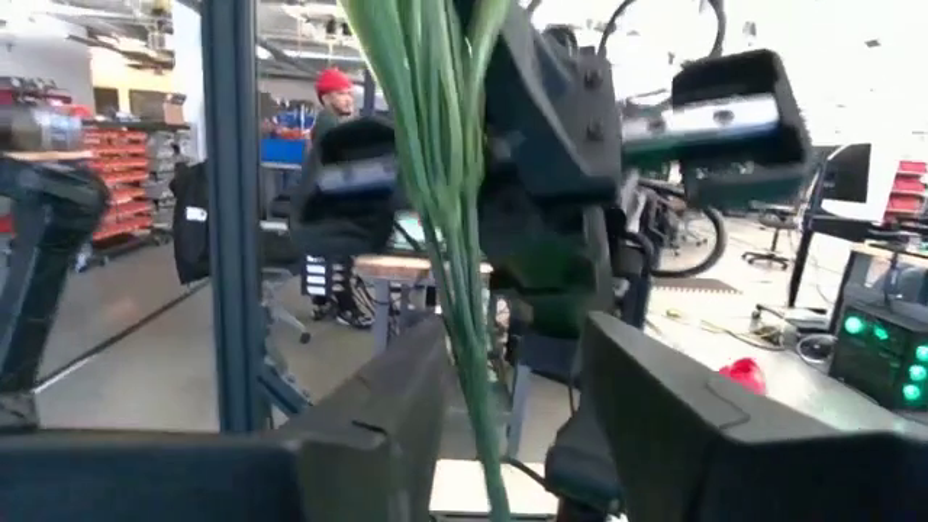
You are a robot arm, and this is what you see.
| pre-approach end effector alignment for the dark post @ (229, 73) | left 20.3 centimeters, then up 6.4 centimeters |
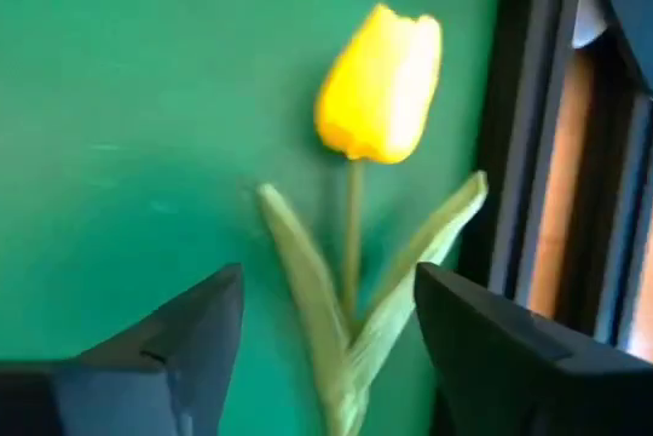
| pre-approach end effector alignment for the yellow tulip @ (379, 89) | right 1.5 centimeters, then up 5.0 centimeters |
